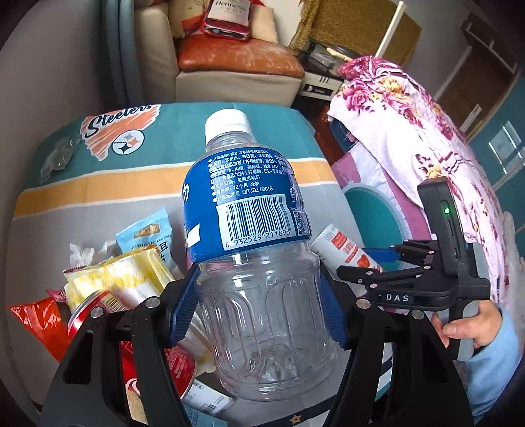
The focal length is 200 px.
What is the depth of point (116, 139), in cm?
26.5
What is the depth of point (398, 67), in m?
0.456
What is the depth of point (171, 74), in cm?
67.1
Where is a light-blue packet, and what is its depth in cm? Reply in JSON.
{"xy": [154, 229], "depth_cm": 19.5}
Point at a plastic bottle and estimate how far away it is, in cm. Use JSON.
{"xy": [274, 349], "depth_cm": 8.2}
